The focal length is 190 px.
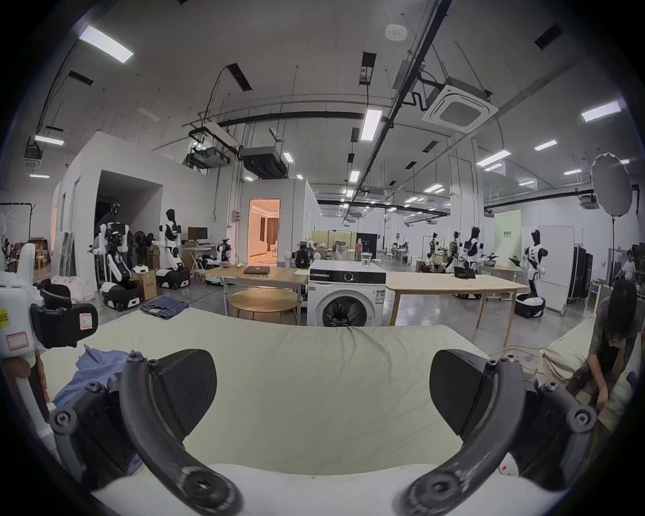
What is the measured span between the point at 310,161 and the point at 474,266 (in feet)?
25.250

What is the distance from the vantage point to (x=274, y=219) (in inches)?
251.90

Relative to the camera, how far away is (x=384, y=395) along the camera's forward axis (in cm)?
49.3

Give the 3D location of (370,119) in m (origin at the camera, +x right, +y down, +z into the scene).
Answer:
(0.909, -2.623, 2.921)

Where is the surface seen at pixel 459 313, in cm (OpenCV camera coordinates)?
(231.2, 93.1, 260.6)

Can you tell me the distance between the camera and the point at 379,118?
2828 mm

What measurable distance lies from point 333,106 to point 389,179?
5.226 m

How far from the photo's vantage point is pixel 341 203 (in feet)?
25.490

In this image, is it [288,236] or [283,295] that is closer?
[283,295]

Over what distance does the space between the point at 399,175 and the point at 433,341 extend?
917.9cm

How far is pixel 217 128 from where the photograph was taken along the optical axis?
303.4 centimetres

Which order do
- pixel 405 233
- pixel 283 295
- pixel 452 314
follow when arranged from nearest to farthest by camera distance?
pixel 283 295 < pixel 452 314 < pixel 405 233

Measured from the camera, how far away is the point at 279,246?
6.332m

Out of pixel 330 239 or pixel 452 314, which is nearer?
pixel 452 314

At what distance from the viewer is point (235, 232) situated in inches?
237.05

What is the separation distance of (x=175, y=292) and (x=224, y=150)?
4.680m

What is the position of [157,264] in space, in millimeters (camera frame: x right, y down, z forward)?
(-4039, 155, 3510)

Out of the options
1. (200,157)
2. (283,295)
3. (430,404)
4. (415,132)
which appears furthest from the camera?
(415,132)

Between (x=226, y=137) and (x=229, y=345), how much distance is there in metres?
4.674

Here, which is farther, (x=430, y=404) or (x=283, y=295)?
(x=283, y=295)

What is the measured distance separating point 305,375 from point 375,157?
5858mm

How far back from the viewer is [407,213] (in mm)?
7601

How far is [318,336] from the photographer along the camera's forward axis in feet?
3.019
